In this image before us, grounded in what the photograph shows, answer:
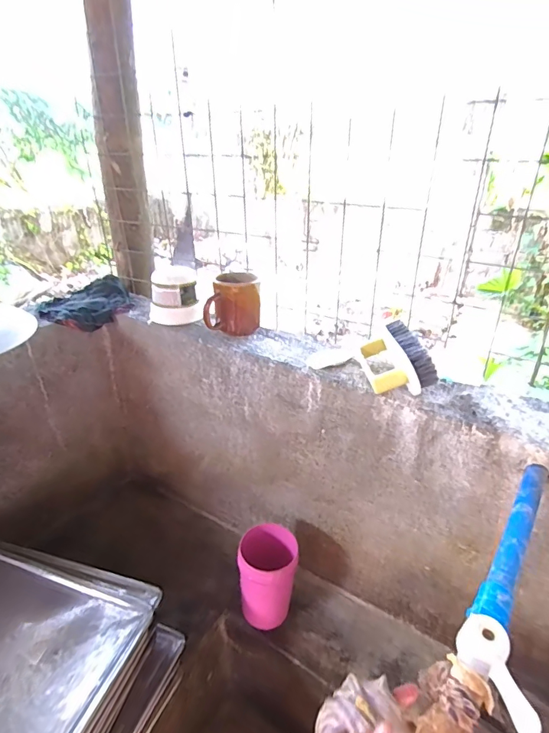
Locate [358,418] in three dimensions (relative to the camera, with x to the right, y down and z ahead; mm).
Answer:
(110, 69, 552)

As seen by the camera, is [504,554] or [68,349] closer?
[504,554]

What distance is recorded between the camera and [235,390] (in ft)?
2.163

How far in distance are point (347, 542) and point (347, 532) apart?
2.1cm

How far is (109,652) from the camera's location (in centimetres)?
51.1

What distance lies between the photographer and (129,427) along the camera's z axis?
90.0 cm

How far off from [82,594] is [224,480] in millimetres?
276

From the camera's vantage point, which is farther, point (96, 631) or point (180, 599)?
point (180, 599)

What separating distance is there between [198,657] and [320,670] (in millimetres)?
183

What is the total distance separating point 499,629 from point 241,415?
1.492ft

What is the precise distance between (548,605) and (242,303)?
0.555 metres

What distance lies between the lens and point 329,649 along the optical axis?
0.624m

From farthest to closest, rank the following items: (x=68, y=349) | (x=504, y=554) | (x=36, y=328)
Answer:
1. (x=68, y=349)
2. (x=36, y=328)
3. (x=504, y=554)

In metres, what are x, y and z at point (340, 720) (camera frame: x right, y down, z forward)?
(0.059, 0.314, 0.373)

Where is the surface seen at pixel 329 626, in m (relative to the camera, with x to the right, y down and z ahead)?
(0.086, 0.408, 0.660)

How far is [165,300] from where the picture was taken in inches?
27.26

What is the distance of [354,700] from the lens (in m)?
0.377

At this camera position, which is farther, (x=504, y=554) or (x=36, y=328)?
(x=36, y=328)

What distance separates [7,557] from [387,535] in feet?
1.837

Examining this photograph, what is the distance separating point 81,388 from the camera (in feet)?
2.541

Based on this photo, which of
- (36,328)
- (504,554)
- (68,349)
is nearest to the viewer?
(504,554)

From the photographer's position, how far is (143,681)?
0.555 meters

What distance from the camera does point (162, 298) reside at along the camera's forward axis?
69.0 cm
